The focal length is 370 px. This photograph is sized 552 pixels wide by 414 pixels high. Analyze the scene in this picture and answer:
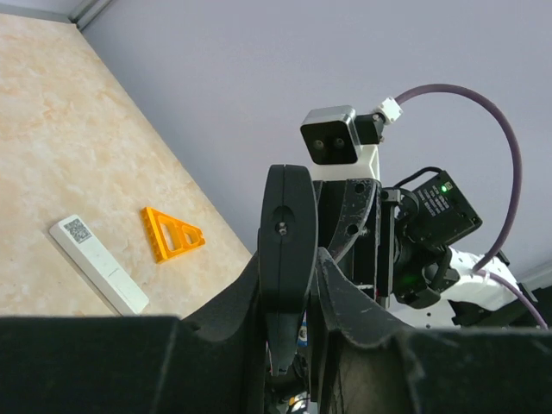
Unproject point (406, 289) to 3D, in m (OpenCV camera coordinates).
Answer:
(0.132, 0.083, 0.368)

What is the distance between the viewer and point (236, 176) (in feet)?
2.835

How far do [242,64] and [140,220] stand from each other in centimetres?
38.7

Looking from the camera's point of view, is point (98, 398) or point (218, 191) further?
point (218, 191)

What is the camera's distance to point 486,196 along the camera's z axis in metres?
0.783

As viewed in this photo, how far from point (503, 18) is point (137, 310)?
0.795 metres

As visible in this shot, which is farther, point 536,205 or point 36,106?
point 536,205

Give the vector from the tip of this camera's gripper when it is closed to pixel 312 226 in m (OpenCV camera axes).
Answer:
(0.003, -0.014, -0.052)

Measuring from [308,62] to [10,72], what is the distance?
501 mm

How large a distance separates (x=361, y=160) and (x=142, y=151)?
1.763ft

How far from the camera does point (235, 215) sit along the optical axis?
0.896m

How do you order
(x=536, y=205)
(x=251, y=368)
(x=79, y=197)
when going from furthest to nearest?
(x=536, y=205) → (x=79, y=197) → (x=251, y=368)

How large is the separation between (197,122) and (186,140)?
0.048 meters

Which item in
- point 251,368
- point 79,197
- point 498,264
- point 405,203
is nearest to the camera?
point 251,368

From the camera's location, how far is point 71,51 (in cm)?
69.7

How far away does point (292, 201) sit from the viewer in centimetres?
9.8

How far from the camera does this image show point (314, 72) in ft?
2.484

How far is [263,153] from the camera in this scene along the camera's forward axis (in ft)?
2.737

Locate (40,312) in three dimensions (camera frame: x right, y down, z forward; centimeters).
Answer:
(-25.1, 11.3, 40.6)

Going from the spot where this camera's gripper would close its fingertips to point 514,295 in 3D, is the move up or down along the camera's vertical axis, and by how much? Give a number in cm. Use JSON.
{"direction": "down", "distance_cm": 10.3}

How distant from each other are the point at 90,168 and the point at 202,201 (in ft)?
0.871

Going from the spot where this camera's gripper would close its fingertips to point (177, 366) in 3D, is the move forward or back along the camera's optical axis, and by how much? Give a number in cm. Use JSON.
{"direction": "back", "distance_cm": 10.9}

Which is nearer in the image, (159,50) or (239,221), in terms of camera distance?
(159,50)

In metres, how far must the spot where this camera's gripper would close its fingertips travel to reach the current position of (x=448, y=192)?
0.219

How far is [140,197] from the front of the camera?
642 mm

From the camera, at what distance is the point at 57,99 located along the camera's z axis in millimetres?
601

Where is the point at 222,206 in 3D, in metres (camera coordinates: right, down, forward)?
(-0.127, -0.001, 0.893)
